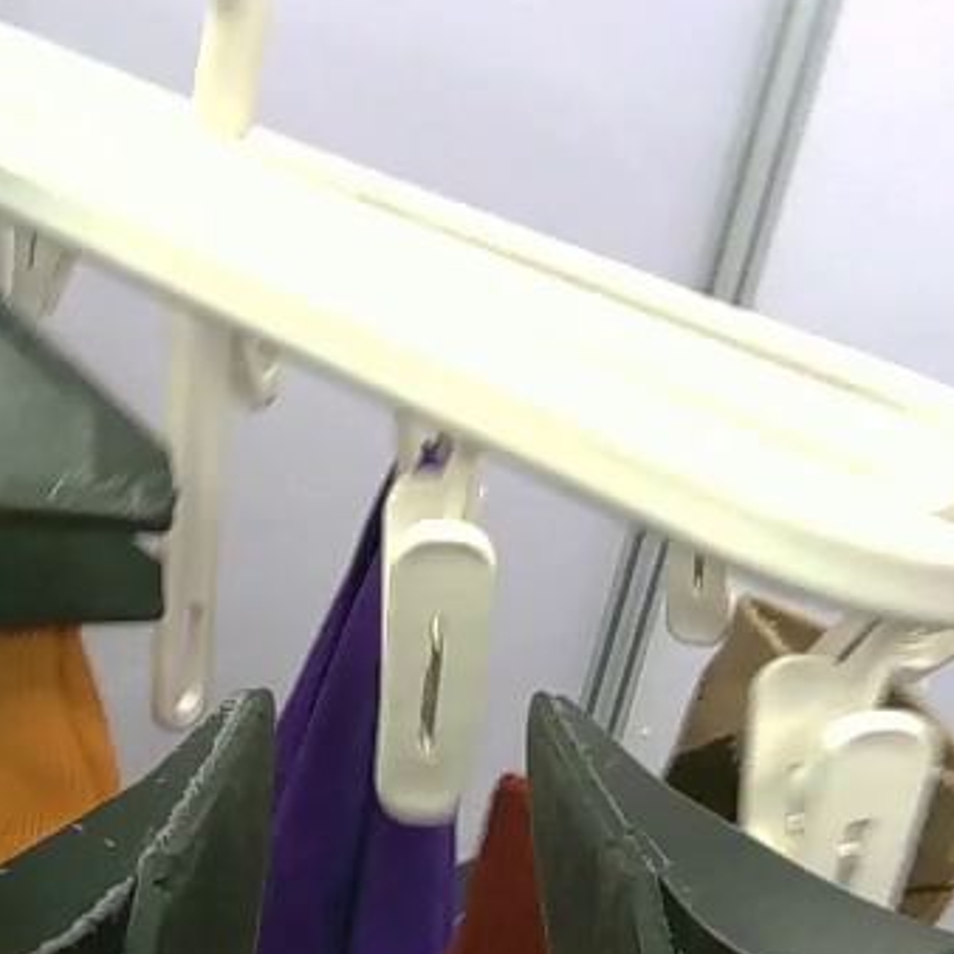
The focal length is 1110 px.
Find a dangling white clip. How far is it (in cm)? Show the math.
Location: (438, 551)
Edges: (430, 823), (443, 442)
Apparent size = √((443 − 430)² + (823 − 442)²) = 381 px
True size ≈ 6.1 cm
Distance = focal length × true size / apparent size = 1110 × 6.1 / 381 = 17.8 cm
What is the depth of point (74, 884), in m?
0.084
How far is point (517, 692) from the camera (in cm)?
86.6
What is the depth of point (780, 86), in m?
0.720
